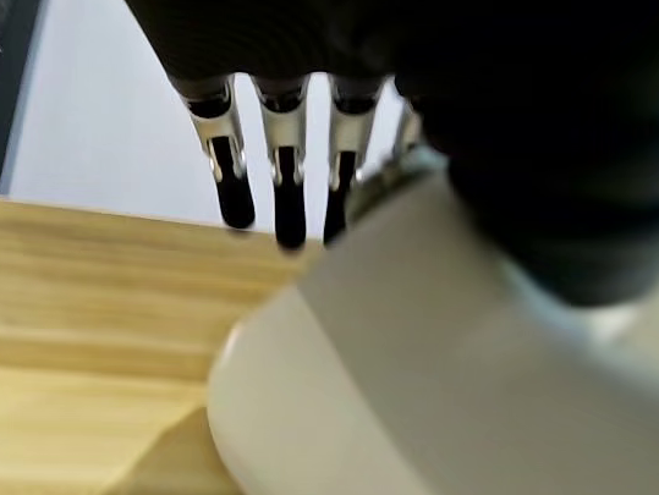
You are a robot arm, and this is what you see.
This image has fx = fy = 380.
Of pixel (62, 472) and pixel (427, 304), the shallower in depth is pixel (427, 304).
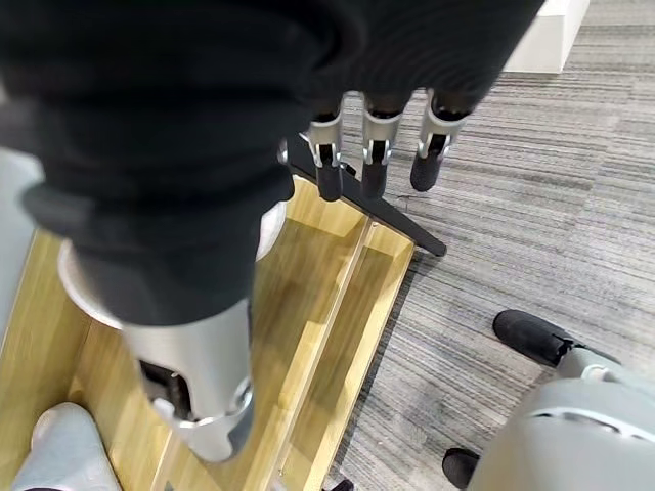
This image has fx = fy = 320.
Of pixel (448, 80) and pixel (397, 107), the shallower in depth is pixel (448, 80).
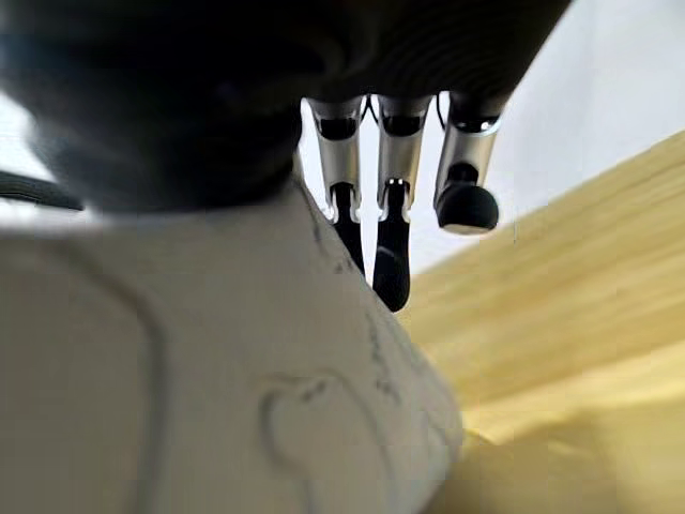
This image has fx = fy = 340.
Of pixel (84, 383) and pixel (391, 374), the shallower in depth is pixel (84, 383).
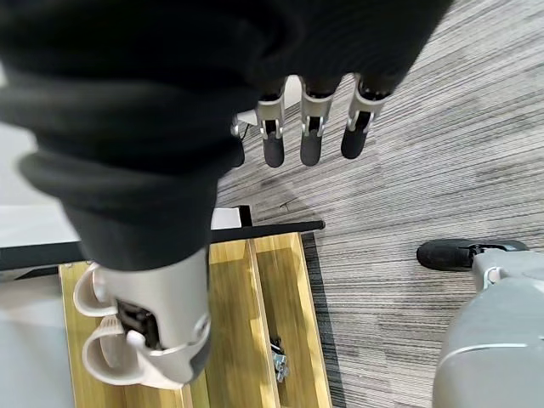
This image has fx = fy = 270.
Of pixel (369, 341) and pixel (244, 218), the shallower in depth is pixel (369, 341).
